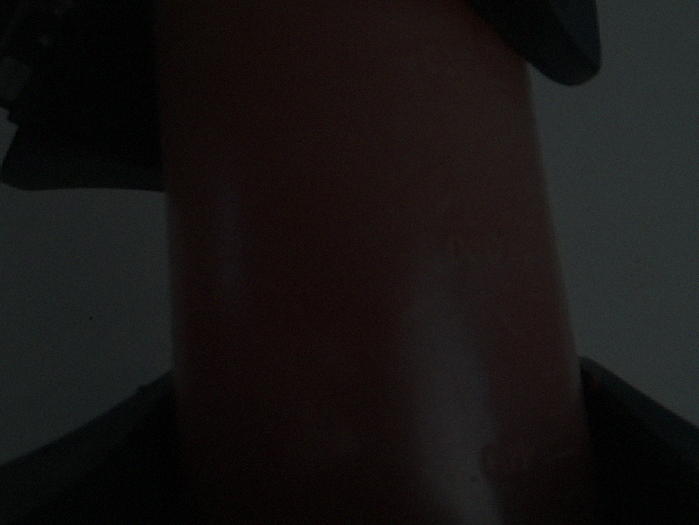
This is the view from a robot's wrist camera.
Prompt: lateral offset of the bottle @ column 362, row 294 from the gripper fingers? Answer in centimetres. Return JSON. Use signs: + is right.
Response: {"right_cm": -0.3}

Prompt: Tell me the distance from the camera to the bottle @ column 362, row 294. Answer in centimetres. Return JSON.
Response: {"answer_cm": 7.6}

